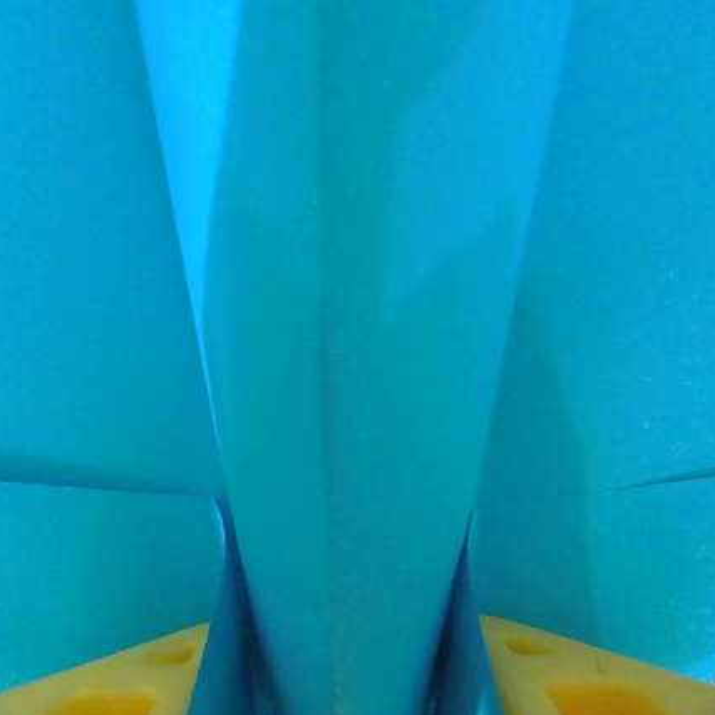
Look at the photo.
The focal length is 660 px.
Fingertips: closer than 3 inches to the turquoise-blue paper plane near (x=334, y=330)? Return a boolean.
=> true
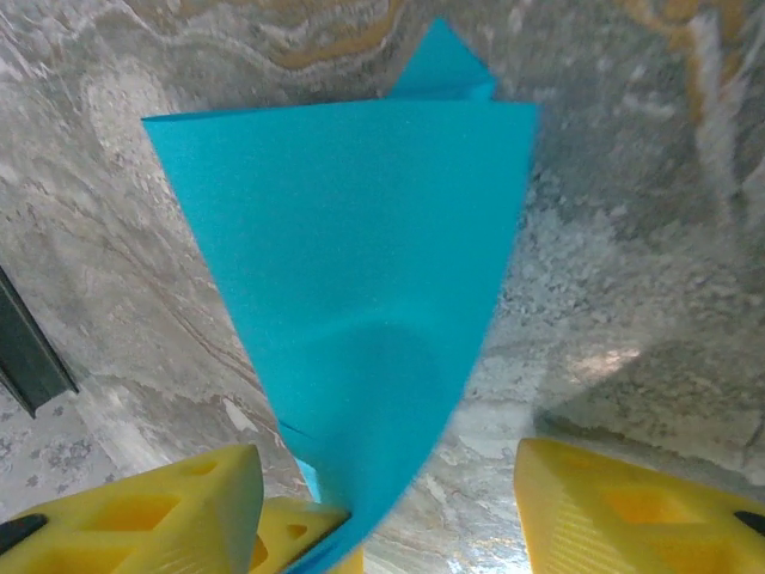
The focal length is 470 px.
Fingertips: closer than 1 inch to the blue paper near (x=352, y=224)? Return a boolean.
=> false
